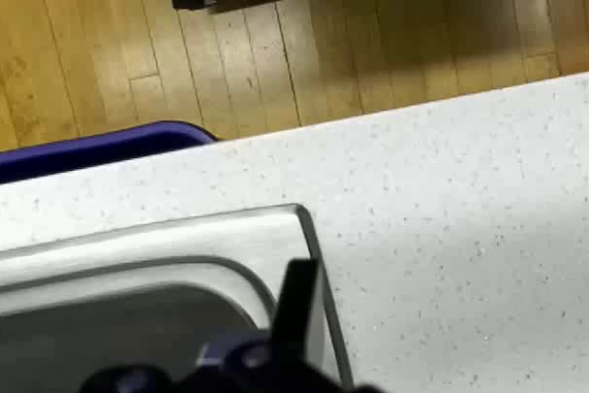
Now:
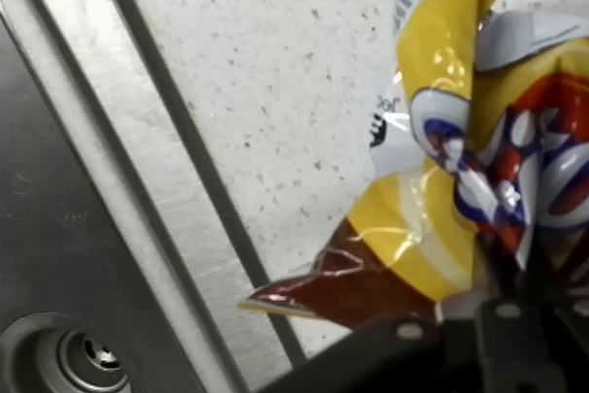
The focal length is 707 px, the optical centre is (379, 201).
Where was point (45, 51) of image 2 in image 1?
out of view
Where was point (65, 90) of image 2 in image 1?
out of view
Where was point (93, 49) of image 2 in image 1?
out of view
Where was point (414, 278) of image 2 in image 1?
out of view
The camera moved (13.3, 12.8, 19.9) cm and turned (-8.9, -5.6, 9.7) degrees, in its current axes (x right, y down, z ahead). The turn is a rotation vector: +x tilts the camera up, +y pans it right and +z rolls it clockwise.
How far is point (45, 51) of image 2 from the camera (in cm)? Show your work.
In image 1: out of view, so can't triangulate
Depth by eye: about 25.8 cm
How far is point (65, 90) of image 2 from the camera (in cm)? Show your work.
In image 1: out of view, so can't triangulate
Depth by eye: about 26.2 cm
